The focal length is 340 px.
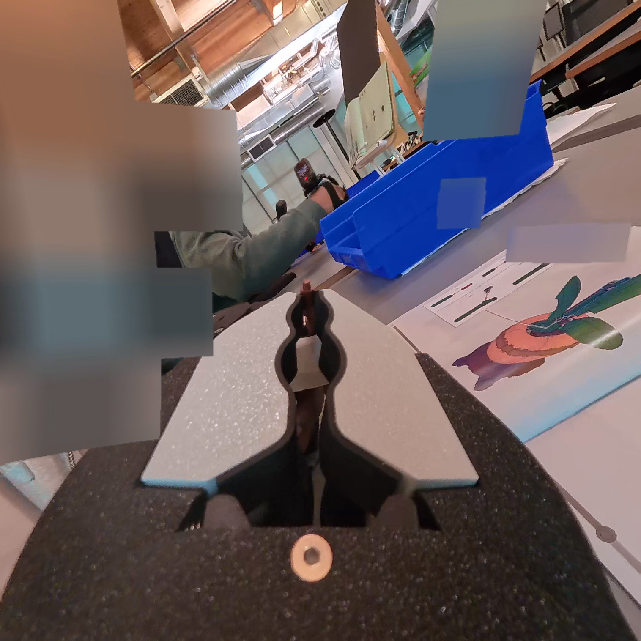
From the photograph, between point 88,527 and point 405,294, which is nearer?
point 88,527

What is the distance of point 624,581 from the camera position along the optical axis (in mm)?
99

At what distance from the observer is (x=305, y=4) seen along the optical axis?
414.8 cm

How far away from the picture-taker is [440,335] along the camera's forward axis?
27.0cm

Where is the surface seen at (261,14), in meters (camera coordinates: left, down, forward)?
(0.776, -4.065, 4.547)

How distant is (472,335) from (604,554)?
0.151 meters

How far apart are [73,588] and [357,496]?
50 millimetres

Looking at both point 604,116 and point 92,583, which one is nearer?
point 92,583

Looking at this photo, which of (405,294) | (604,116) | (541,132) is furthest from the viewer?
(604,116)

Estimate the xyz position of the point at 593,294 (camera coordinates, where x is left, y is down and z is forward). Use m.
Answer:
(-0.157, -0.015, 0.199)

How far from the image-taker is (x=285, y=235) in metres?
0.762

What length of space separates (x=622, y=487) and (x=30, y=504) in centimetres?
28.3

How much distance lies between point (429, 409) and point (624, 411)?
0.381 ft

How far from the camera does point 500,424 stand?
7.5cm

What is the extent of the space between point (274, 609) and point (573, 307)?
0.222 metres

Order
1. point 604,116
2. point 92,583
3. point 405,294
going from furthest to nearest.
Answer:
point 604,116, point 405,294, point 92,583

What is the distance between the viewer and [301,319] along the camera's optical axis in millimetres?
123

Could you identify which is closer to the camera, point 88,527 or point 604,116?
point 88,527

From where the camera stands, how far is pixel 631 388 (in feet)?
0.476

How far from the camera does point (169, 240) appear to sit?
21.7 centimetres

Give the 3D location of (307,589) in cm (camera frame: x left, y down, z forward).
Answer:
(0.2, 3.6, 4.6)

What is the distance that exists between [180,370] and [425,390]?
2.43 inches

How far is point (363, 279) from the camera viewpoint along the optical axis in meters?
0.551
